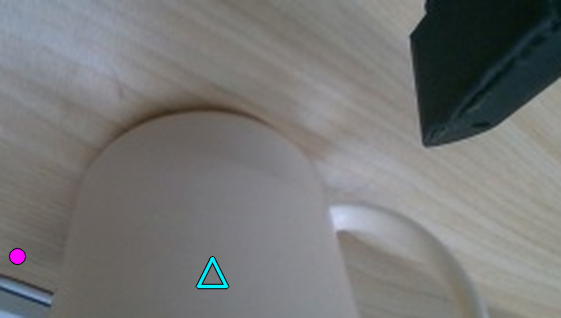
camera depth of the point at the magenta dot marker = 7.2 inches
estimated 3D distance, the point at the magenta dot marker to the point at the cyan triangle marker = 4.6 inches
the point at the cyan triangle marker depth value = 4.1 inches
